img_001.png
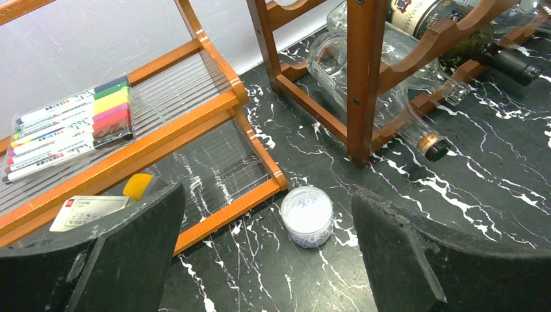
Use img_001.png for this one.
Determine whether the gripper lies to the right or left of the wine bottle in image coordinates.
left
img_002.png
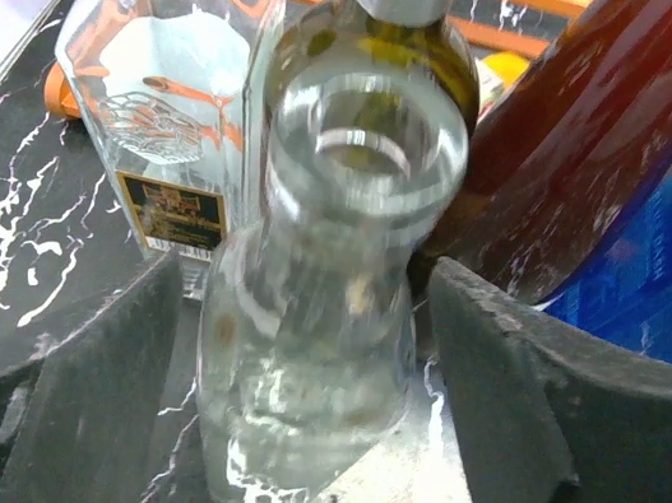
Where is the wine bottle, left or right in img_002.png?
right
